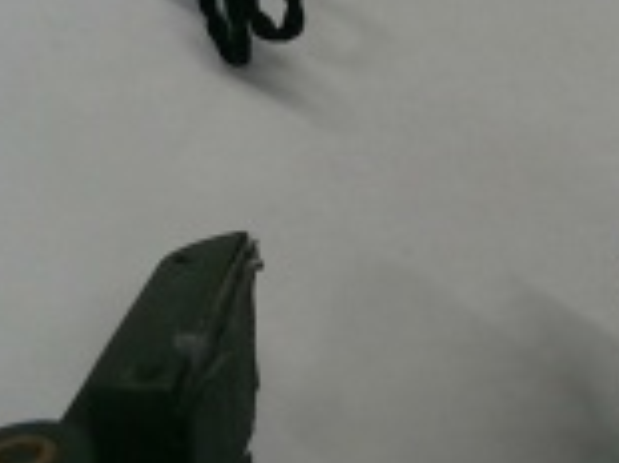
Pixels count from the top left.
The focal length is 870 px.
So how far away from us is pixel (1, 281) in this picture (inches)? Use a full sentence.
From the lens, pixel (1, 281) is about 5.2 inches away.

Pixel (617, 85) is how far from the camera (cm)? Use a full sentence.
The range from the camera to pixel (617, 85) is 13.2 centimeters.

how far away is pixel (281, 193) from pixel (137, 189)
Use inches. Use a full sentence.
A straight line from pixel (137, 189) to pixel (281, 193) would be 0.9 inches long.

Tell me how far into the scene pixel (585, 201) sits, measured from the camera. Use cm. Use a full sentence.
From the viewpoint of this photo, pixel (585, 201) is 12.6 centimeters away.

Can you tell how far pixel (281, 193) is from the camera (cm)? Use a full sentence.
The depth of pixel (281, 193) is 13.2 centimeters.

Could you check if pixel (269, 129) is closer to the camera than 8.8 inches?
yes

